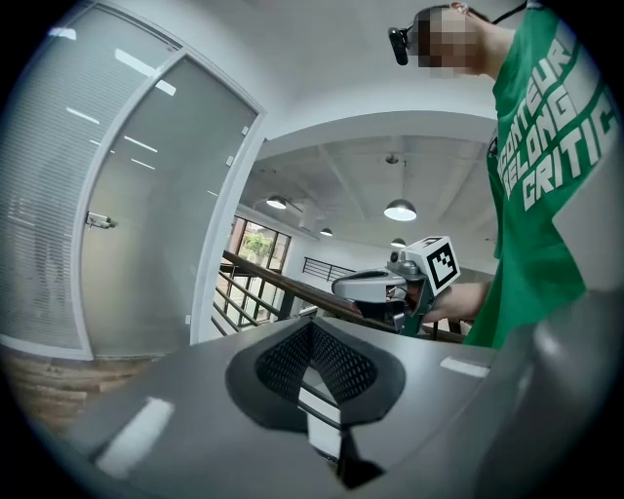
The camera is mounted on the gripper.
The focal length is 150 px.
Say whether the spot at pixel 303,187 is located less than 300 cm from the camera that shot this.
No
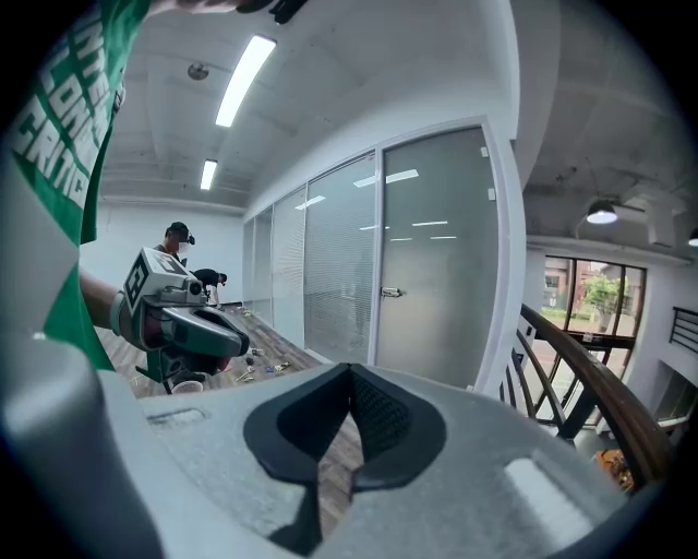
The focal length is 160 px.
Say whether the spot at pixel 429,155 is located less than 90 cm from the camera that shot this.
No
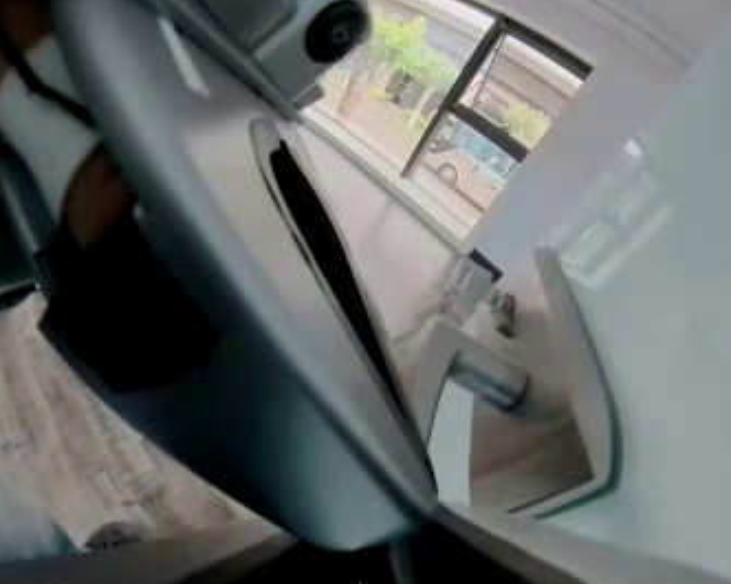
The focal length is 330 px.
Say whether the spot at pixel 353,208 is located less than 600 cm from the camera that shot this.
Yes
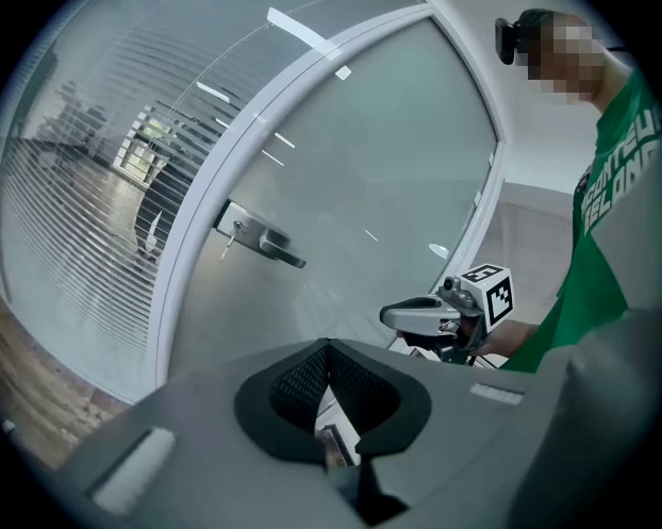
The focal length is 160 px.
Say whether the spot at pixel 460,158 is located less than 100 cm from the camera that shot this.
Yes
